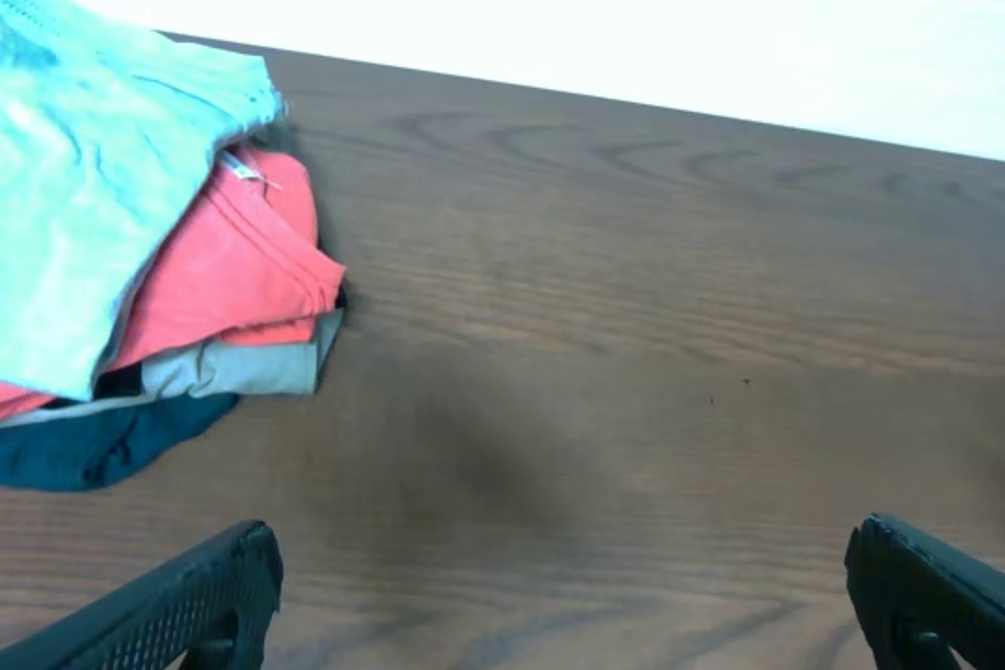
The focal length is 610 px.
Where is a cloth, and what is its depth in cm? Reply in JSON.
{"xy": [71, 455], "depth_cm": 31.5}
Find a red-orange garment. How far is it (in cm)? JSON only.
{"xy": [241, 280], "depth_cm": 31.9}
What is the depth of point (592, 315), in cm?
48.0
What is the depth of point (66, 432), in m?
0.32
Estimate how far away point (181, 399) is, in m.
0.35
